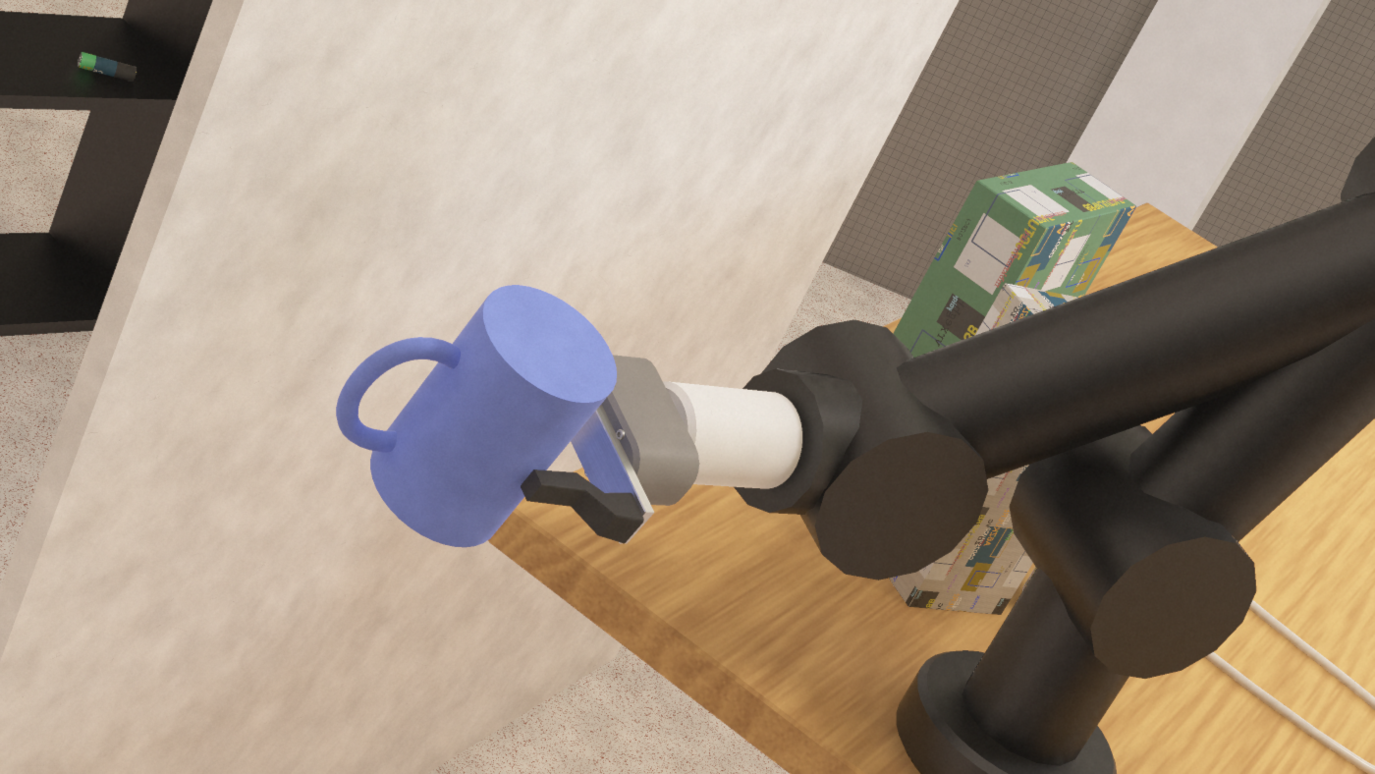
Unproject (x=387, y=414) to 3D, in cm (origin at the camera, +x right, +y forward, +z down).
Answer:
(-23.7, 183.0, 2.2)

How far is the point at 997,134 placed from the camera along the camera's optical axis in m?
3.959

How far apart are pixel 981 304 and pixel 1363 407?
0.397 metres

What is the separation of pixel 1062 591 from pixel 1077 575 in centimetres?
2.3

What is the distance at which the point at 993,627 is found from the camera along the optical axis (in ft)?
4.767

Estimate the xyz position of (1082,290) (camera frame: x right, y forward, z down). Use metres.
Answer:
(0.282, 1.655, -0.069)

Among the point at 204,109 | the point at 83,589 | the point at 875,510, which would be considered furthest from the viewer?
the point at 83,589

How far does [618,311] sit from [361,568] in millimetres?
339

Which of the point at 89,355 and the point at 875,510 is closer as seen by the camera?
the point at 875,510

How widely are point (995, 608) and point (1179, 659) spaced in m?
0.241

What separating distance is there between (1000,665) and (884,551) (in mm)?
114

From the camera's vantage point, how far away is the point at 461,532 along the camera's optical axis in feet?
3.488

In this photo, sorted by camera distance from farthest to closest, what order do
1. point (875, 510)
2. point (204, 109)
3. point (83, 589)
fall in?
point (83, 589) → point (204, 109) → point (875, 510)

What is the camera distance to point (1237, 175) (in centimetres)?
398.3

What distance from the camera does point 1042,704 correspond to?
4.111ft

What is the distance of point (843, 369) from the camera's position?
3.963ft

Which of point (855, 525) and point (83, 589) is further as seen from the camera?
point (83, 589)

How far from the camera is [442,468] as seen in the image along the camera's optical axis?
104.0 cm

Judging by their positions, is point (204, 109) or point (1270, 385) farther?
point (204, 109)

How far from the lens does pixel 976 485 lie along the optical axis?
119.8 centimetres

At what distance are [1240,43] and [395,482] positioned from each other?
2898 mm

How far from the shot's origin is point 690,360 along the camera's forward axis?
2.360 m

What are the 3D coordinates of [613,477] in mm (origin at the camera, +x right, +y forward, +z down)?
(-35, 1079, 42)
